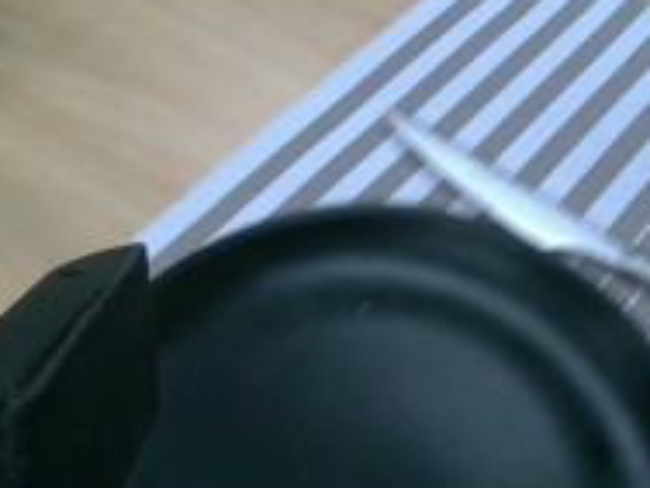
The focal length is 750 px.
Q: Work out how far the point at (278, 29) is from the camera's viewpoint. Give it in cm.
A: Approximately 38.5 centimetres.
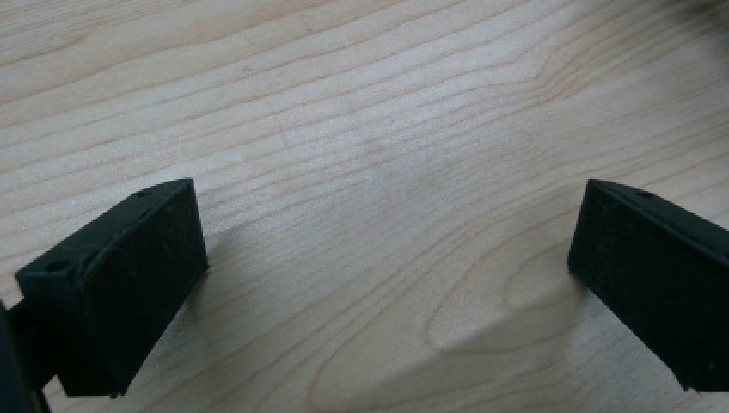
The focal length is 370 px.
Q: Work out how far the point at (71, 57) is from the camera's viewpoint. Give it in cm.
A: Approximately 11.5 centimetres.
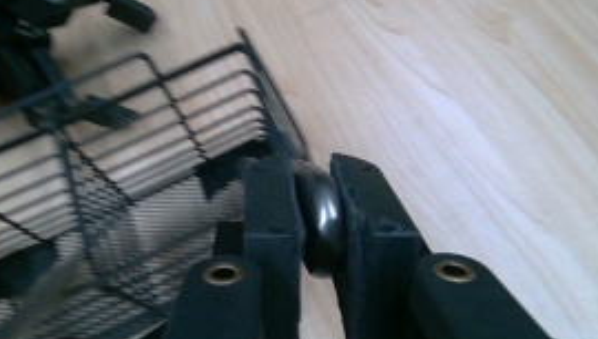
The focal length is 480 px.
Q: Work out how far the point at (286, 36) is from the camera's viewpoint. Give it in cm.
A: Approximately 38.2 centimetres.
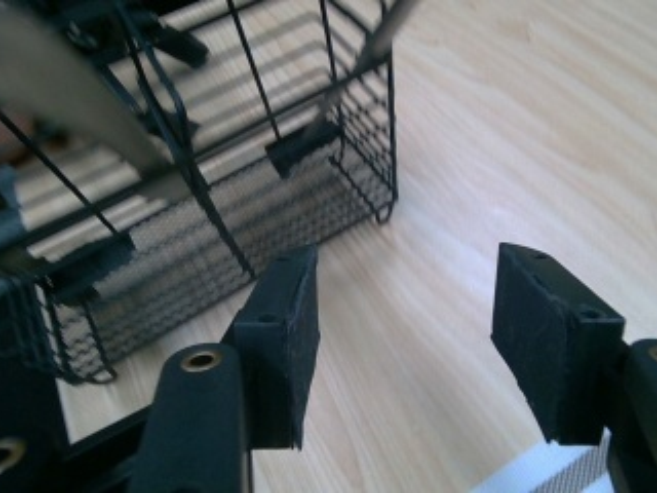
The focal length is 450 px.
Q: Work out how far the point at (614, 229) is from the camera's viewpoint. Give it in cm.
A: Approximately 25.8 centimetres.
